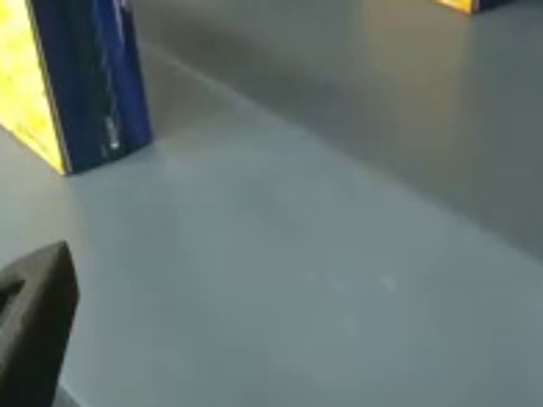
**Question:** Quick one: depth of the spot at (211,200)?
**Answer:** 31.4 centimeters

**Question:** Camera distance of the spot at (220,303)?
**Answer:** 27.1 centimeters

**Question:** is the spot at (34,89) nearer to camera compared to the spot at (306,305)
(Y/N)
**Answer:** N

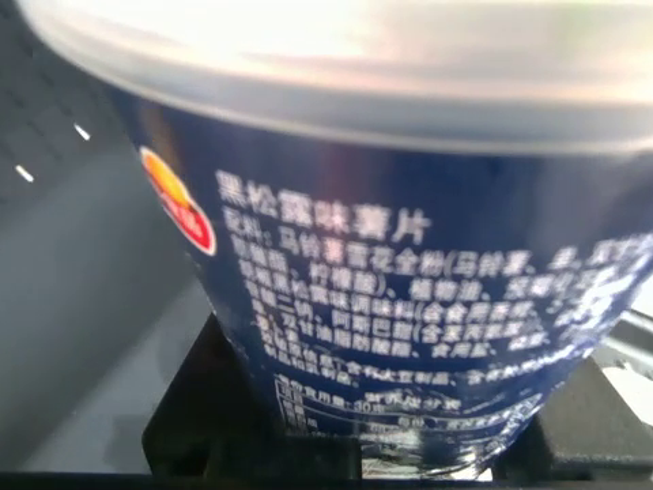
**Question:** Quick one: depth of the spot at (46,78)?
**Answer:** 32.1 centimeters

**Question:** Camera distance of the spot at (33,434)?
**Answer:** 23.7 centimeters

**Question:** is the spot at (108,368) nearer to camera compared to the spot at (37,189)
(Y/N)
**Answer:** Y

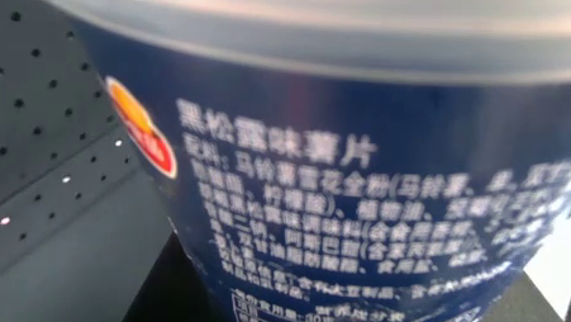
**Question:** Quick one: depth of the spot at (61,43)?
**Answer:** 27.7 centimeters

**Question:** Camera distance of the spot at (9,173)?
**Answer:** 28.6 centimeters

